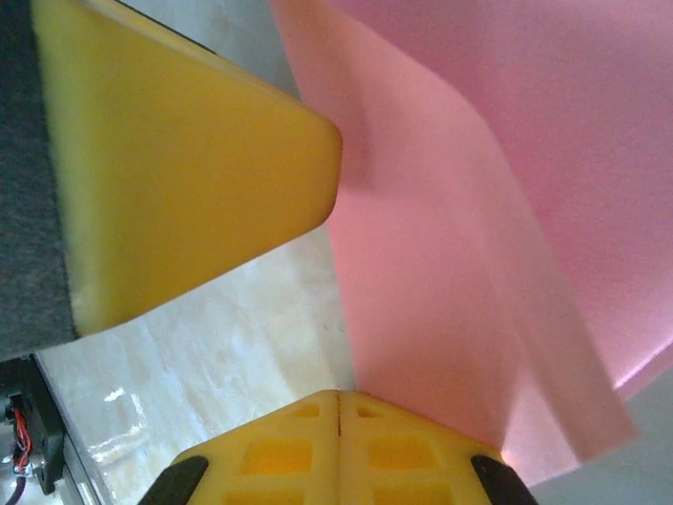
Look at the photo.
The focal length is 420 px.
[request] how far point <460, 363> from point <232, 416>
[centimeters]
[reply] 8.3
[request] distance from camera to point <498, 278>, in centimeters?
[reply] 6.8
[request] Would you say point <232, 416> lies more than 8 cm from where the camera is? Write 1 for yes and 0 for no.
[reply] 1
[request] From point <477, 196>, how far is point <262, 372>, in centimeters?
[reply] 7.8
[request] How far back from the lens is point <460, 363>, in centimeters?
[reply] 7.5
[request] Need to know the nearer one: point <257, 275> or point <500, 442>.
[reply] point <500, 442>
